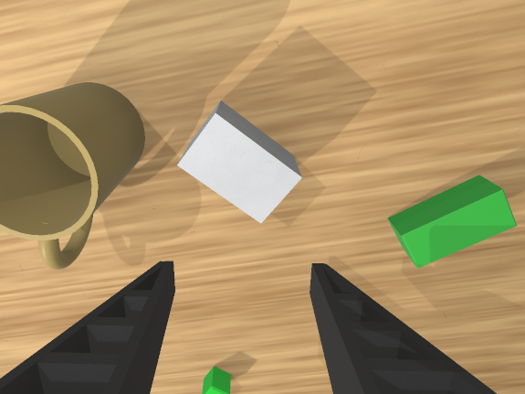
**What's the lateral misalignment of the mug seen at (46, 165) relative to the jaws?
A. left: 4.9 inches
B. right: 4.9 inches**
A

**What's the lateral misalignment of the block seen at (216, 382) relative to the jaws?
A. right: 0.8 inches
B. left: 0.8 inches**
B

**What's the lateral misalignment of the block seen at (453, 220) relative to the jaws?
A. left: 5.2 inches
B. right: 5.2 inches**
B

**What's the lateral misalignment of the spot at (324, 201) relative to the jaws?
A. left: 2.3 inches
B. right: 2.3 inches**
B

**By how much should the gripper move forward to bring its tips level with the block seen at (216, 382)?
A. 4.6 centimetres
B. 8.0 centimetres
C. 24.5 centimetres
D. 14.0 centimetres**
D

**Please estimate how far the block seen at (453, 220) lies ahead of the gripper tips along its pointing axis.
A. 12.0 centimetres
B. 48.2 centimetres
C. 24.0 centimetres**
A

